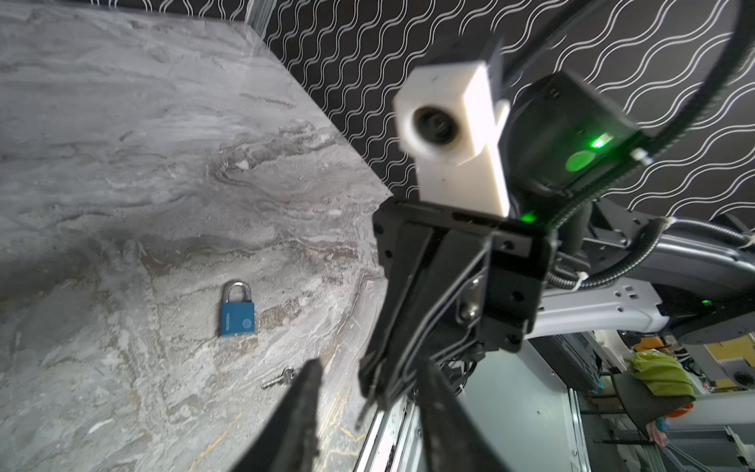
Without moving the small key at (279, 378), would the gripper need to be moved left to get in line with it? (Y/N) Y
From the gripper, is the blue padlock at (238, 313) toward the right or left edge of the image? Left
